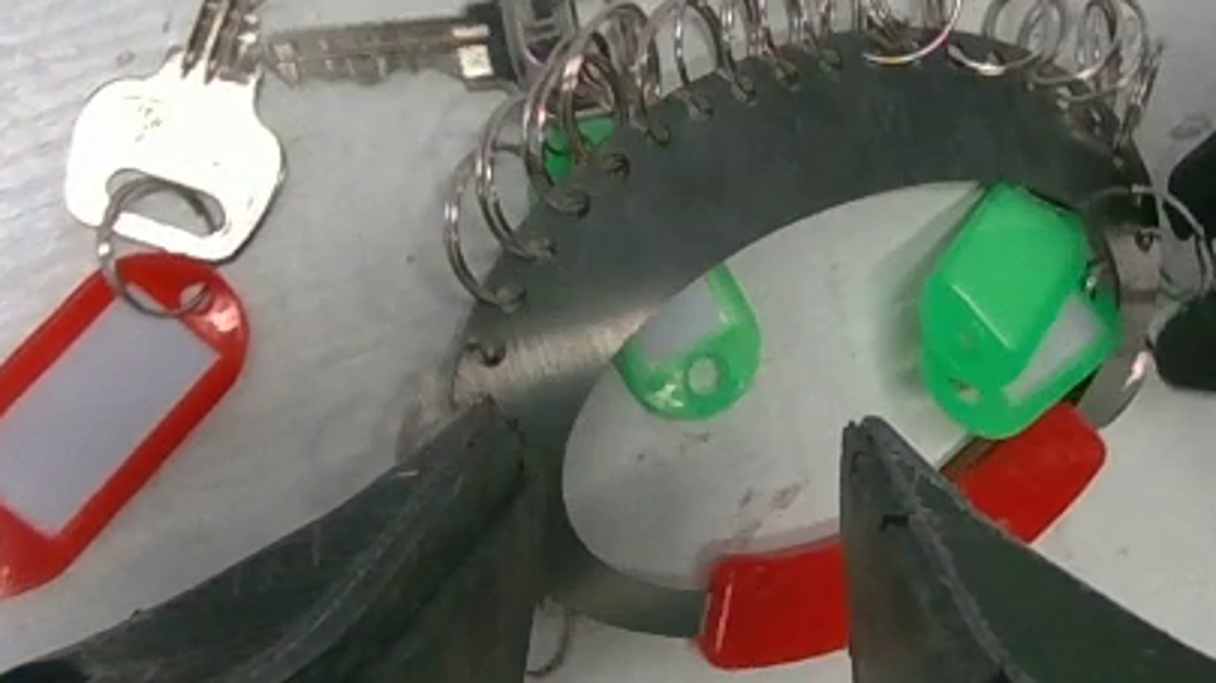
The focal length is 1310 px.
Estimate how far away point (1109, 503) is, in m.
0.240
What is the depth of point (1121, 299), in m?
0.226
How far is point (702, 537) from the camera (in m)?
0.202
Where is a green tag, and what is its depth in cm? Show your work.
Position in the image: (690, 350)
Edges: (642, 402), (750, 311)
Apparent size = √((750 − 642)² + (402 − 311)²) = 141 px
Real size ≈ 2.2 cm
Depth = focal length × real size / apparent size = 1310 × 2.2 / 141 = 20.4 cm
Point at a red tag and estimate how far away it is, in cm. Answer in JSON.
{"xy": [772, 588], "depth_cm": 20.1}
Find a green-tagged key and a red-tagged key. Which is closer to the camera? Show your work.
Green-tagged key: at (1018, 320), depth ≈ 21.1 cm
Red-tagged key: at (88, 407), depth ≈ 16.2 cm
Compare the depths: 16.2 < 21.1
Closer: red-tagged key
